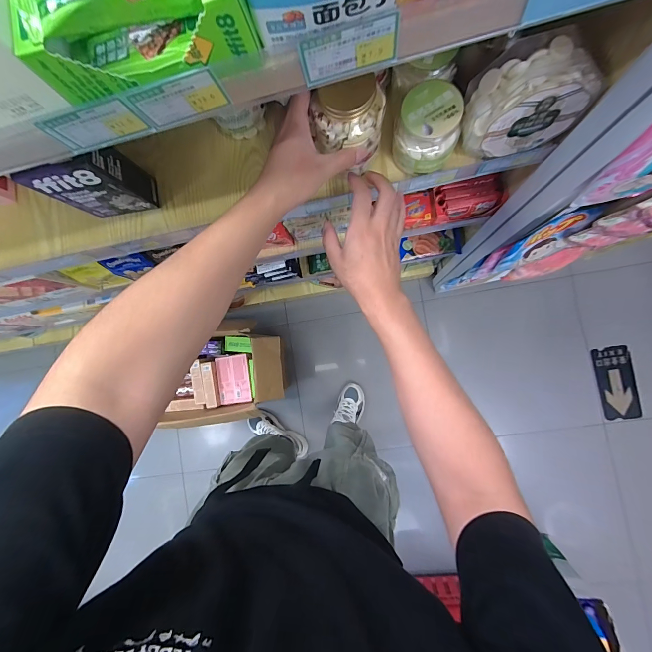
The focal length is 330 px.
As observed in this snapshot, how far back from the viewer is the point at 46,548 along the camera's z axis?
0.17m

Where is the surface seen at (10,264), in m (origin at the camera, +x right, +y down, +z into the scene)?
(-0.561, -0.109, 0.585)

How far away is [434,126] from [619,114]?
0.601 feet

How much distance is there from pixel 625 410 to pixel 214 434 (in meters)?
1.75

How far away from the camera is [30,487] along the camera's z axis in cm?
18.2

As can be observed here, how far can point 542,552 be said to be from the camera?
0.29 metres

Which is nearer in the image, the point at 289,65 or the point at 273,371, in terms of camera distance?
the point at 289,65

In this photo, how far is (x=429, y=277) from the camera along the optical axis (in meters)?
1.41

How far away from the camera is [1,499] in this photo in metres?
0.17

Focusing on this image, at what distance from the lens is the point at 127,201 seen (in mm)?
491

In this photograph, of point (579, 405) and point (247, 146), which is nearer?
point (247, 146)

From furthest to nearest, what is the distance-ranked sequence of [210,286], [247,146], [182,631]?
1. [247,146]
2. [210,286]
3. [182,631]

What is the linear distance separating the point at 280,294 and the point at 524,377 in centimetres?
135.2

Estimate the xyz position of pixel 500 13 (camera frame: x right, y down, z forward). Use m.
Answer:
(0.128, -0.229, 0.241)

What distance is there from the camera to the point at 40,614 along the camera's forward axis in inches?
6.35

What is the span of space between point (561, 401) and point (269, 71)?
179.5cm

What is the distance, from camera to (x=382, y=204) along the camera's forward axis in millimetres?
406

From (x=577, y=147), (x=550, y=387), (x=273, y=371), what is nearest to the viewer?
(x=577, y=147)

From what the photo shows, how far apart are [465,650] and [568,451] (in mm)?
1652

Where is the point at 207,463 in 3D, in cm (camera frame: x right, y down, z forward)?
(-56.2, 65.1, 155.6)

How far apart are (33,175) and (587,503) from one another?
2047 mm

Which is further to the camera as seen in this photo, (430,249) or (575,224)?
(430,249)

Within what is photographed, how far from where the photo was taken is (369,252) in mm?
403
